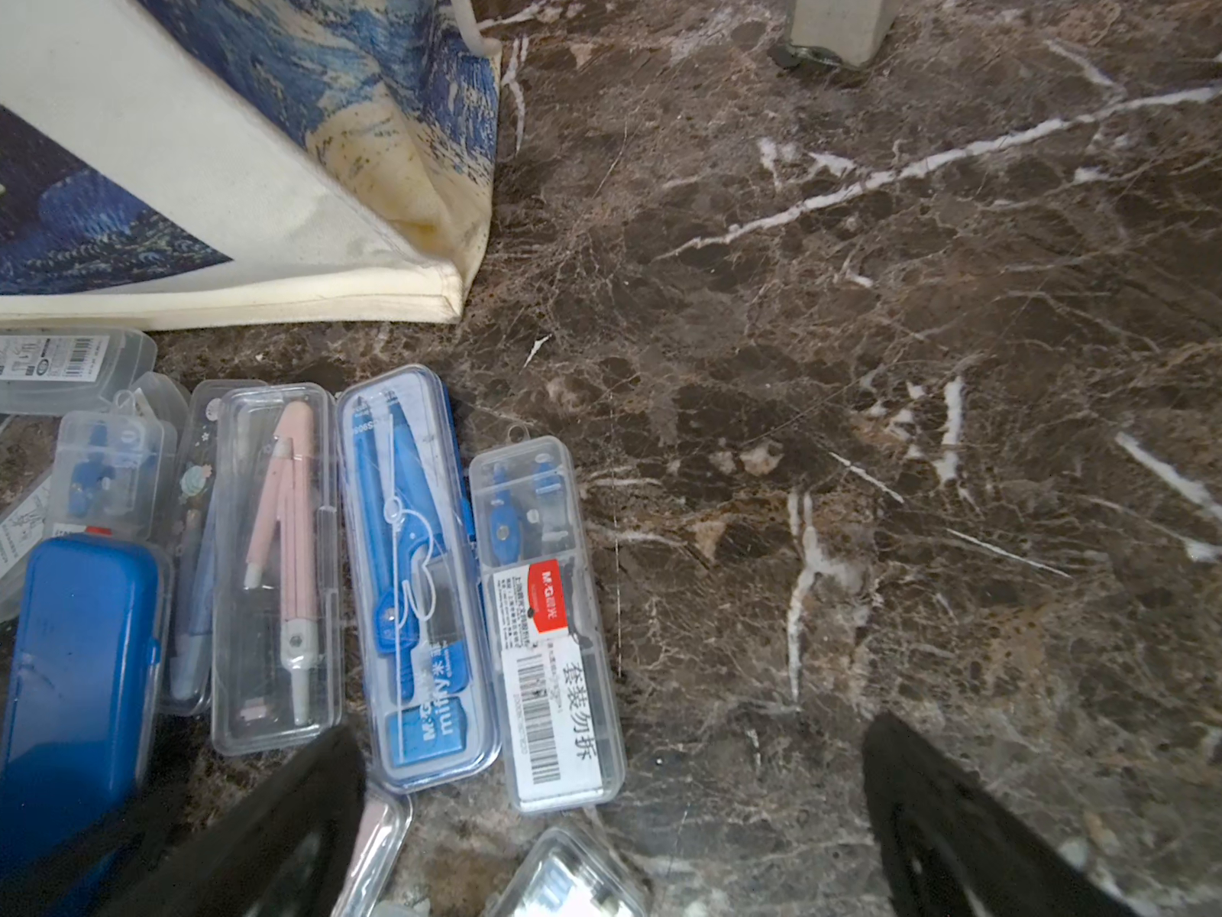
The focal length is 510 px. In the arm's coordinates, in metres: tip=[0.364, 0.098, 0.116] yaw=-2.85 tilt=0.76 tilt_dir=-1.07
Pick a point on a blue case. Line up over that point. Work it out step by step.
Blue case: at (79, 698)
Going straight down, the gripper lands at: (665, 679)
Offset right in the image ≈ -0.221 m
Offset up in the image ≈ -0.009 m
Image right, in the arm's axes = (cos(yaw), sin(yaw)) = (cos(-2.85), sin(-2.85)) = (-0.958, -0.287)
Image up, in the arm's axes = (-sin(yaw), cos(yaw)) = (0.287, -0.958)
Move = offset right * image right + offset up * image up = -0.221 * (-0.958, -0.287) + (-0.009) * (0.287, -0.958) = (0.209, 0.072) m
New position = tip + move = (0.364, 0.098) + (0.209, 0.072) = (0.573, 0.170) m
Length of the move = sqrt(0.209^2 + 0.072^2) = 0.221 m
Already lined up (within 0.02 m)? 0.221 >= 0.02, so no
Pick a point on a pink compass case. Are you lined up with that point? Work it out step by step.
Pink compass case: at (279, 555)
Going straight down, the gripper lands at: (665, 679)
Offset right in the image ≈ -0.160 m
Offset up in the image ≈ 0.043 m
Image right, in the arm's axes = (cos(yaw), sin(yaw)) = (cos(-2.85), sin(-2.85)) = (-0.958, -0.287)
Image up, in the arm's axes = (-sin(yaw), cos(yaw)) = (0.287, -0.958)
Move = offset right * image right + offset up * image up = -0.160 * (-0.958, -0.287) + 0.043 * (0.287, -0.958) = (0.166, 0.005) m
New position = tip + move = (0.364, 0.098) + (0.166, 0.005) = (0.530, 0.103) m
Length of the move = sqrt(0.166^2 + 0.005^2) = 0.166 m
Lined up (within 0.02 m)? 0.166 >= 0.02, so no
